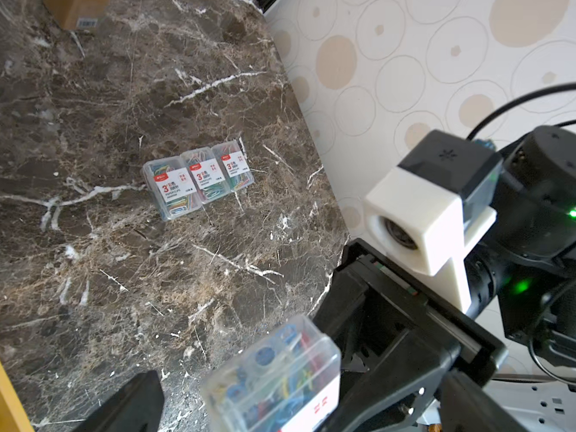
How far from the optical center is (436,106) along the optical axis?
586mm

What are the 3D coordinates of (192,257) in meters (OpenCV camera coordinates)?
(-0.126, 0.052, 0.389)

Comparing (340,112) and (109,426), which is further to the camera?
(340,112)

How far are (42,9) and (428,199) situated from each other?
451 mm

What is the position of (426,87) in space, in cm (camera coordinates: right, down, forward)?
(28.6, -24.6, 58.6)

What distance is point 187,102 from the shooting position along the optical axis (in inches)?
17.74

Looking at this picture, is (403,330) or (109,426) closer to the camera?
(109,426)

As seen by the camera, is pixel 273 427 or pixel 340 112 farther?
pixel 340 112

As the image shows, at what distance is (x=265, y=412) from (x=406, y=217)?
0.081 metres

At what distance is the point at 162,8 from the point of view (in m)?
0.462

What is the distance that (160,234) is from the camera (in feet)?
1.201

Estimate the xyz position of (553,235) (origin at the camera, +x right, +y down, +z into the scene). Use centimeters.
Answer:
(14.6, 1.0, 15.2)

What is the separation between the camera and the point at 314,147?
68.6cm

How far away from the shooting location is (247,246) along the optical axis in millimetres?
464

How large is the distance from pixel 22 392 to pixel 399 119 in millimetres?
695

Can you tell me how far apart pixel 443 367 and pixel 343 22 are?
693 mm

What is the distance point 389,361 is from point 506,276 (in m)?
0.130

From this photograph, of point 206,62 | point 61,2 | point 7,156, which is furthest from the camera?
point 206,62

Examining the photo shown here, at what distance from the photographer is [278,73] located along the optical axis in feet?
2.153

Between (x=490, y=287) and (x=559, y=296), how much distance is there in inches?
2.18

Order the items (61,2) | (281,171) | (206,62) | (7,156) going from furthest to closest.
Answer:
(281,171) → (206,62) → (61,2) → (7,156)

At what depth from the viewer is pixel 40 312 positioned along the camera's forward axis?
0.879ft

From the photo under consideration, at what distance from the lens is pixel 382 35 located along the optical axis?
1.991 feet
